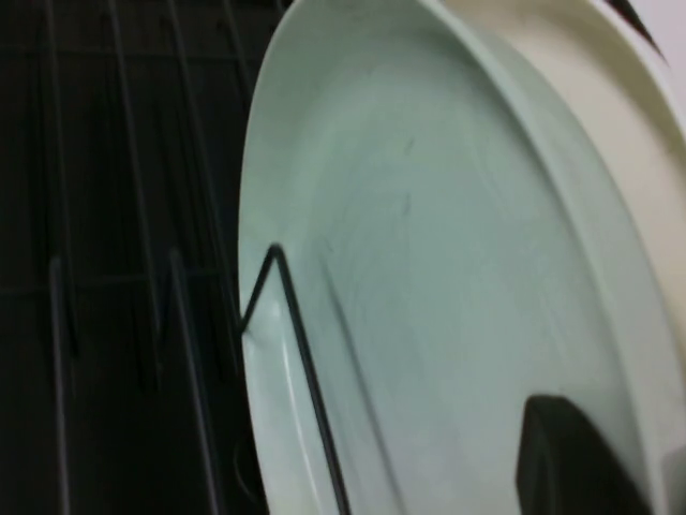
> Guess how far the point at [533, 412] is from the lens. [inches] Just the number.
4.3
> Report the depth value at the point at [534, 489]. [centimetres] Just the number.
10.7
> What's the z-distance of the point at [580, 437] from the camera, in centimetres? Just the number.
9.8
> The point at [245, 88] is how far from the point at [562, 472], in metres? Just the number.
0.273
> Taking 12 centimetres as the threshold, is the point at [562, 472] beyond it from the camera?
nope
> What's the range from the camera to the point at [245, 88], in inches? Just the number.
12.8
